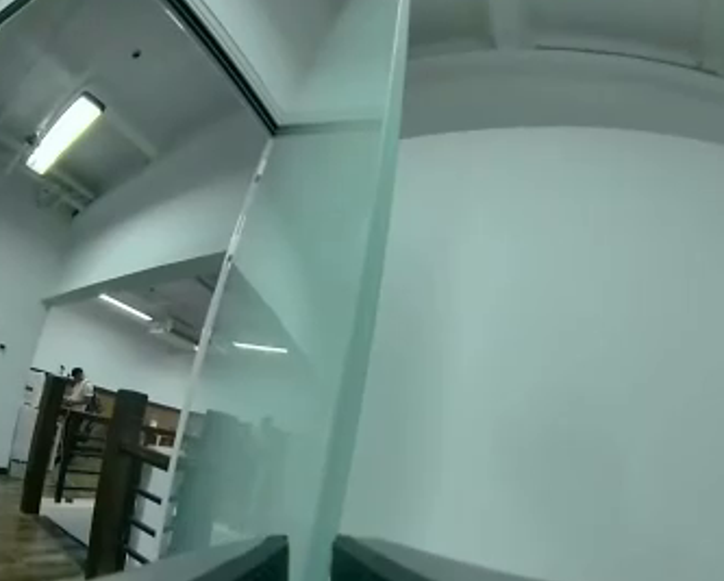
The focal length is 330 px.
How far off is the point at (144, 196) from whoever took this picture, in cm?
Its depth is about 242.1 centimeters.
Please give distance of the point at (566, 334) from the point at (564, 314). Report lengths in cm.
My estimate is 5.2 centimeters.
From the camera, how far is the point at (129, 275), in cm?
I'd say 201.4 centimeters.
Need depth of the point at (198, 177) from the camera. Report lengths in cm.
217.8 centimeters.
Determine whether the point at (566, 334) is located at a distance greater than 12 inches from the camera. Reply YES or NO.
YES
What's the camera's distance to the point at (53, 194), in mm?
I'd say 2797 millimeters.
